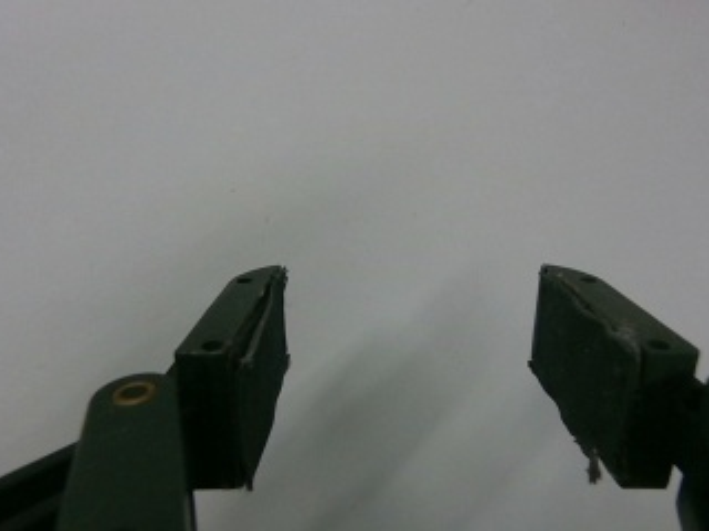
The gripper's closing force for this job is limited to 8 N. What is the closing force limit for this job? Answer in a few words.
8 N
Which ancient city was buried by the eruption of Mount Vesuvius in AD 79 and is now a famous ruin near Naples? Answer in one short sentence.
The city was Pompeii.
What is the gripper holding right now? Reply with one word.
Nothing
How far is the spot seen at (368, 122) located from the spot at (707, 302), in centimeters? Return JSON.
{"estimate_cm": 14.1}
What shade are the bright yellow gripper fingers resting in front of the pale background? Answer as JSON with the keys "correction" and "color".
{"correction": "The gripper fingers are not bright yellow; they are dark.", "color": "black or very dark green"}
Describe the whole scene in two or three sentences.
Two dark gripper fingers reach in from the lower left and lower right, with an open gap between them. Behind them is a plain, pale grey or white surface with soft shadows and a few tiny specks. No other objects are in view.
